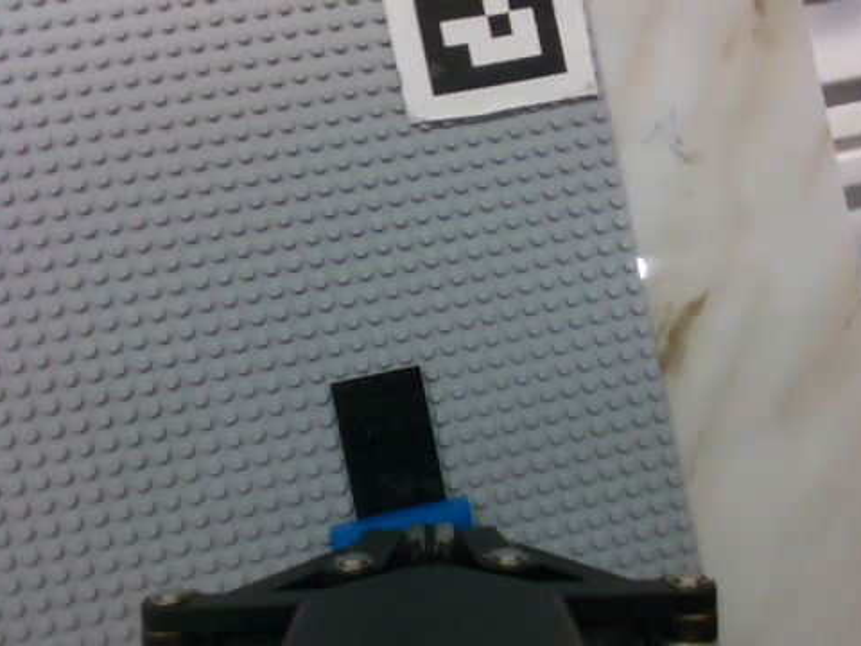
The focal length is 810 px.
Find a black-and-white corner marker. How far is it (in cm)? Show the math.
Location: (494, 54)
Edge pixels: (397, 62), (587, 37)
Size in pixels = √((587 - 397)² + (62 - 37)²) = 192 px
Physical size ≈ 6.9 cm
Depth = focal length × physical size / size in pixels = 810 × 6.9 / 192 = 29.1 cm
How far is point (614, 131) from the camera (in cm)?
29.5
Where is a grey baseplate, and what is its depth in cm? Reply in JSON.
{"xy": [182, 241], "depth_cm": 27.5}
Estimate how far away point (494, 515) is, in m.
0.29
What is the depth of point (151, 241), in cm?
27.4
